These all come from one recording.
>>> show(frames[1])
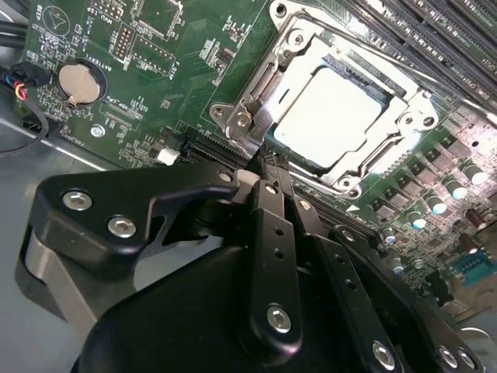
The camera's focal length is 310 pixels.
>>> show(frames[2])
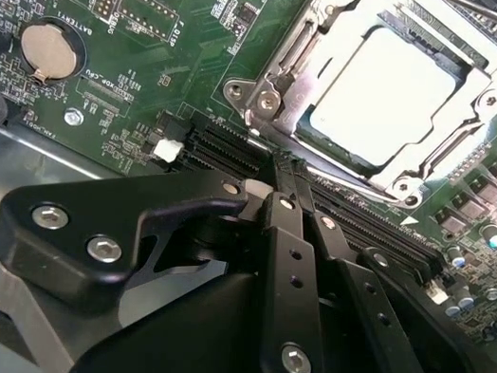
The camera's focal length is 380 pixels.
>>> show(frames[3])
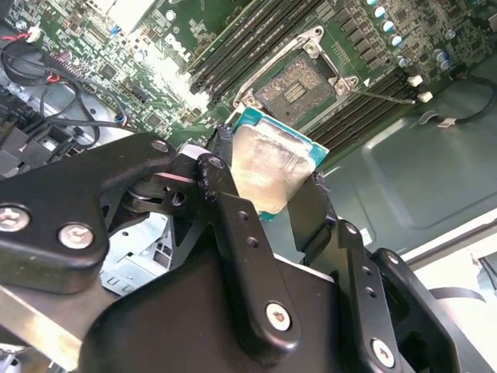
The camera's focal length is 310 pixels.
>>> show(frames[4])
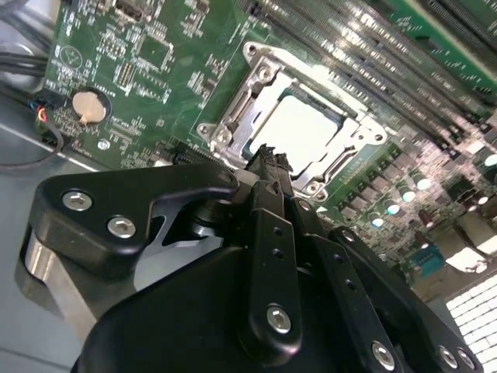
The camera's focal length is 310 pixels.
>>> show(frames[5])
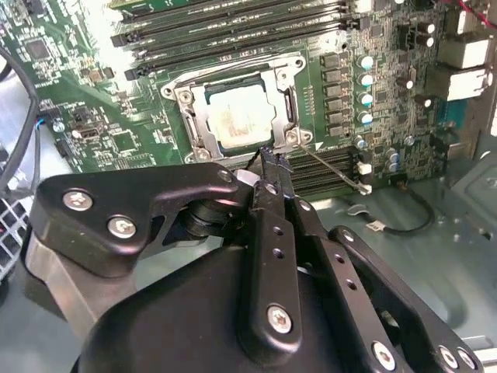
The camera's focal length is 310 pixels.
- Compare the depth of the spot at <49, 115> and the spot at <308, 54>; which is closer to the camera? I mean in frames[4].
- the spot at <308, 54>
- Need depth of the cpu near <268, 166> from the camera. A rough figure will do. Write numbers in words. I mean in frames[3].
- six inches
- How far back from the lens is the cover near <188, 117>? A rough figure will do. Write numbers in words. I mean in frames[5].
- nine inches
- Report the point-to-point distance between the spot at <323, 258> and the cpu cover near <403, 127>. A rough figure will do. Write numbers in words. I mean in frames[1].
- four inches
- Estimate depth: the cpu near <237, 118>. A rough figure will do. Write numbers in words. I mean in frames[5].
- nine inches
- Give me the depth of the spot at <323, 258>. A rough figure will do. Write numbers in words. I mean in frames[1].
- four inches
